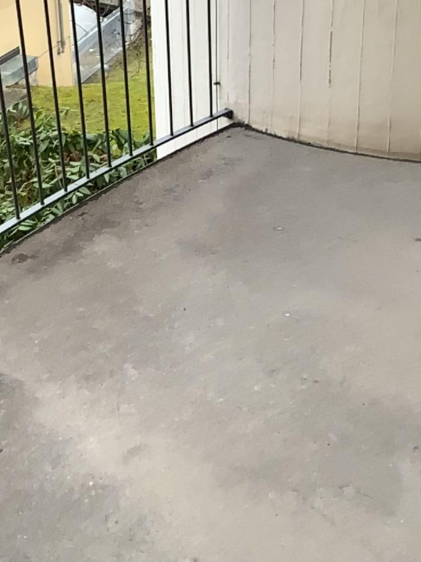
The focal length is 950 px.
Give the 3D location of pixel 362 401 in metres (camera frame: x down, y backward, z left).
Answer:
(0.28, -2.32, -0.36)

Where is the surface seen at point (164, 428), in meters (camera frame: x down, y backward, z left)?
(0.33, -2.22, 0.11)

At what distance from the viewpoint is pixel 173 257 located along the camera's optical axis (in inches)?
116

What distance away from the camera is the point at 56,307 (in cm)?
269

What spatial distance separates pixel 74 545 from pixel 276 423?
568mm

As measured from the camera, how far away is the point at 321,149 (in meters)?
3.75

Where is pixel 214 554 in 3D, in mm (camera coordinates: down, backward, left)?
(518, -1886, -5)

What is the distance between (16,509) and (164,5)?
106 inches

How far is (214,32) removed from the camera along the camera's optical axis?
403cm

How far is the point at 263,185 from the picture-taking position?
11.3ft

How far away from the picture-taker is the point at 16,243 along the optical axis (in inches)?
119

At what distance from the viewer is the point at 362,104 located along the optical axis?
3615 millimetres

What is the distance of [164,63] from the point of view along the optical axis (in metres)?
4.16

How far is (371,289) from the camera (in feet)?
9.16
